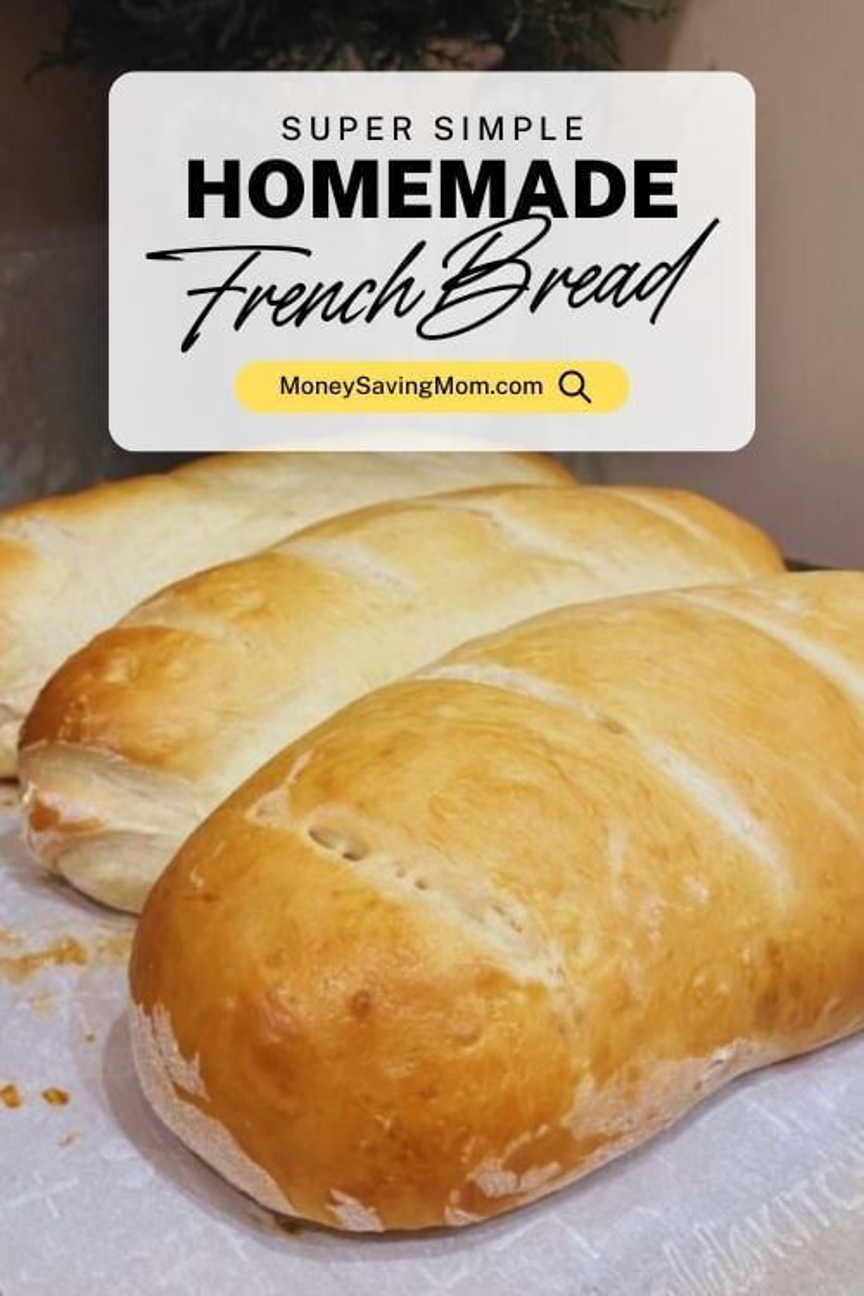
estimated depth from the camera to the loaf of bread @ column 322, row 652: 78.7 centimeters
